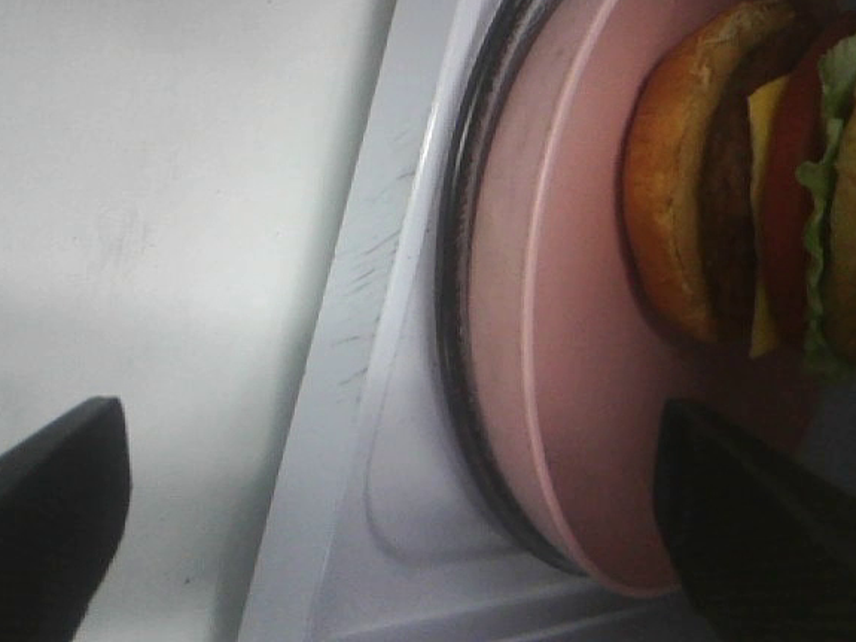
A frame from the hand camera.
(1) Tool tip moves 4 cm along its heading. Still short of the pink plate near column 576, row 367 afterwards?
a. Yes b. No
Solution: a
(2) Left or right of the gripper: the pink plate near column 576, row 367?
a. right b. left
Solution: a
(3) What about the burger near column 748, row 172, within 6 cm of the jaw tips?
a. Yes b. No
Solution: b
